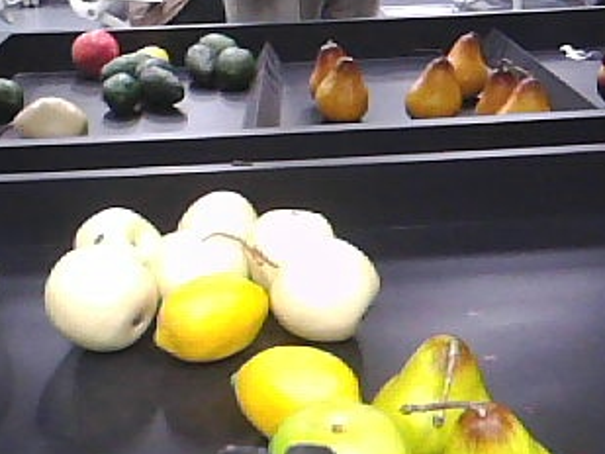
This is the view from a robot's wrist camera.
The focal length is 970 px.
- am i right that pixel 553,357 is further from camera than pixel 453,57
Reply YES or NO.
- NO
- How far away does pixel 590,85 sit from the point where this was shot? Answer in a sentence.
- The camera is separated from pixel 590,85 by 153.9 centimetres.
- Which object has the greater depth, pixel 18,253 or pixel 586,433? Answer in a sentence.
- Of pixel 18,253 and pixel 586,433, the one with the larger depth is pixel 18,253.
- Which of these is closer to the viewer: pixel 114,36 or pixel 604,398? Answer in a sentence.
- Between pixel 604,398 and pixel 114,36, the nearer to the camera turns out to be pixel 604,398.
